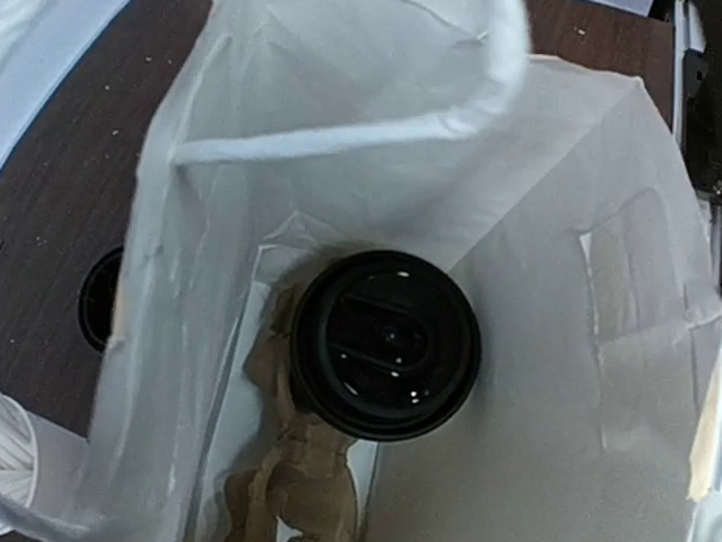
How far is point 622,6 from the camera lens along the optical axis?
1.793 feet

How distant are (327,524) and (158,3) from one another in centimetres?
66.0

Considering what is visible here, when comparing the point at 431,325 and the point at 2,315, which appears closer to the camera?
the point at 431,325

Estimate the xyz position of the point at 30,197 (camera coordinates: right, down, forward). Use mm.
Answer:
(-366, -85, 496)

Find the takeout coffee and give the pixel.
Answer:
(386, 344)

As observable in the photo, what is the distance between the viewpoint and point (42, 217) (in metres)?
0.479

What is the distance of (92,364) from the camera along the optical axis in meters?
0.398

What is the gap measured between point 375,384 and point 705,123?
15.92 inches

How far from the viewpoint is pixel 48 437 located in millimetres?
280

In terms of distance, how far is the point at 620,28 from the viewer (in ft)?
1.581

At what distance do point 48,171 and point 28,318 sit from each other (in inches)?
6.89

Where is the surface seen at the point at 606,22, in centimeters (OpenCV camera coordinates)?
(26.2, -28.1, 48.8)

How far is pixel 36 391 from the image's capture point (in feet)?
1.298

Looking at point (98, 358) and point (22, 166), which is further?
point (22, 166)

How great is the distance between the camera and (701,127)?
400 millimetres

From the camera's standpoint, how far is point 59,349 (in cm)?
40.9

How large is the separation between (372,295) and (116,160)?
39.5cm
